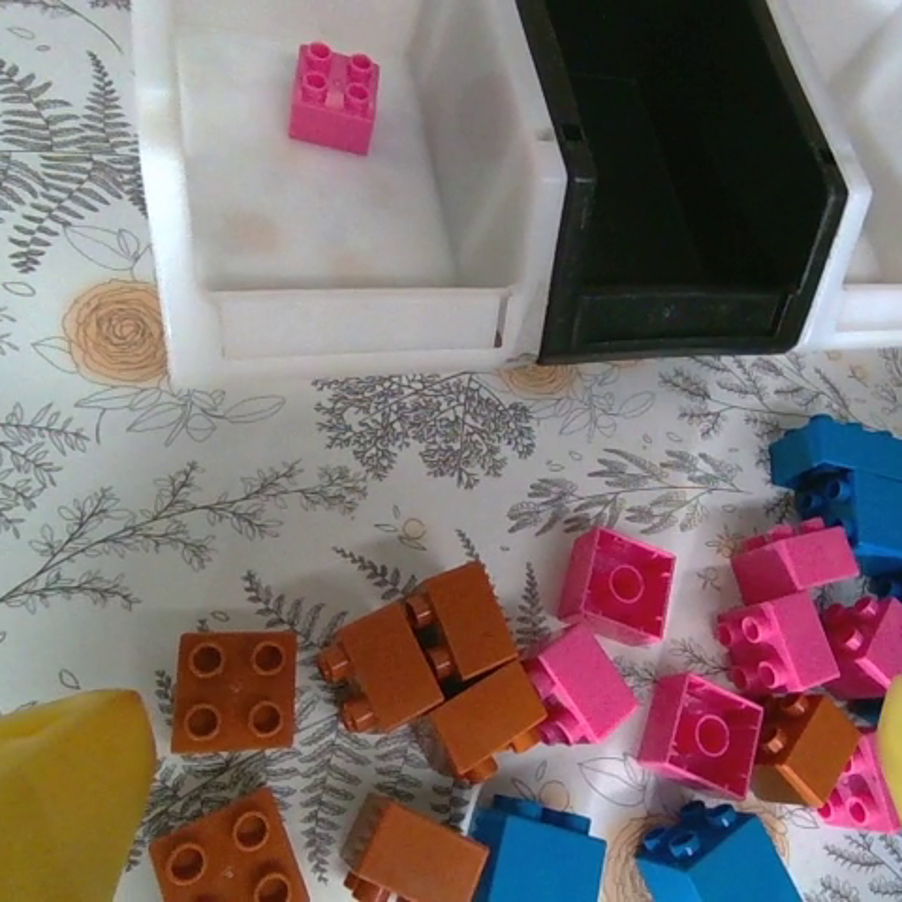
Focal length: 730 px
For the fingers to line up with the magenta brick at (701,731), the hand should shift sixty-six millimetres to the right.
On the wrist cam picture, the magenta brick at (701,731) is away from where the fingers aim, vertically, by one hundred twenty-one millimetres down.
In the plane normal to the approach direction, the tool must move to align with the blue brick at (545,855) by ten millimetres to the right and one hundred seventeen millimetres down.
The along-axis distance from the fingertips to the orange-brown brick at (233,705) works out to seventy-nine millimetres.
